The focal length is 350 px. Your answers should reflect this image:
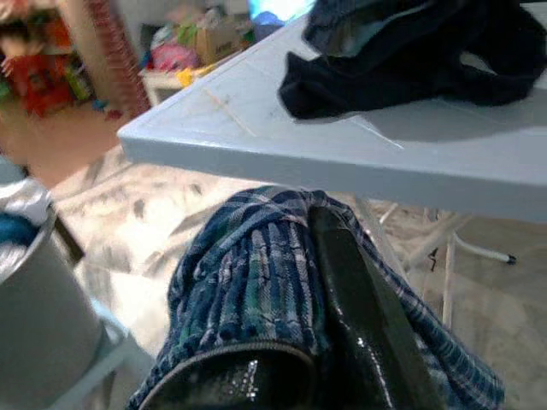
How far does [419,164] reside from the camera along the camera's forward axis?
0.324 m

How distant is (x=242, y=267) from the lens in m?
0.067

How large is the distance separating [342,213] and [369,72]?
0.342 meters

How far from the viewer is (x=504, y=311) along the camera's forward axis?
92.8 centimetres

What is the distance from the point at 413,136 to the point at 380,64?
8.8cm

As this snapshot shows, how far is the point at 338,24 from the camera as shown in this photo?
35.4 centimetres

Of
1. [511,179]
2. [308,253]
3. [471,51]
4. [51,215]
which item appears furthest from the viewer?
[51,215]

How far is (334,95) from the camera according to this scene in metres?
0.412

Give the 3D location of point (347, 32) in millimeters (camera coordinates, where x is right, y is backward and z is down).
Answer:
(77, -362, -178)

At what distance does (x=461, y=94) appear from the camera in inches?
15.71

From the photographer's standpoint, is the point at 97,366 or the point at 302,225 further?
the point at 97,366

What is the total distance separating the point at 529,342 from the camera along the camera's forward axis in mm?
865

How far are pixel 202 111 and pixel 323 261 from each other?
469 millimetres

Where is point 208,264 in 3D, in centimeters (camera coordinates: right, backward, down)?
(-1.4, -7.4, 1.3)

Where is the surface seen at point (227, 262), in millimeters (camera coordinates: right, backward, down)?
(-9, -70, 12)

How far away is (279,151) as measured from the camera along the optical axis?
0.376 meters

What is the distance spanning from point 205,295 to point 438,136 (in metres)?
0.356

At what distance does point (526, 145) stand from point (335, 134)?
18.4 cm

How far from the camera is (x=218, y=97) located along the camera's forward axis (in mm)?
536

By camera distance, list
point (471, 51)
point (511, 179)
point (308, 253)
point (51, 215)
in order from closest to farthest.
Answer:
point (308, 253) < point (511, 179) < point (471, 51) < point (51, 215)

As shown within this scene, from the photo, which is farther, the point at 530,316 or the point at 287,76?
the point at 530,316

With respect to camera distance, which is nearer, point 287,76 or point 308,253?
point 308,253

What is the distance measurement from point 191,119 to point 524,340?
37.88 inches
